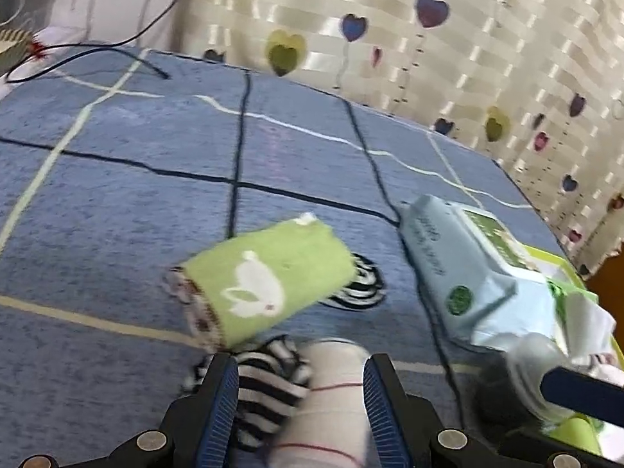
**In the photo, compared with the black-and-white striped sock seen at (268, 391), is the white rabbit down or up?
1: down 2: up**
2

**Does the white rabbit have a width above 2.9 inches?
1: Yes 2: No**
2

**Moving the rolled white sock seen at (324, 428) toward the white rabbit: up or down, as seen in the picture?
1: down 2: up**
2

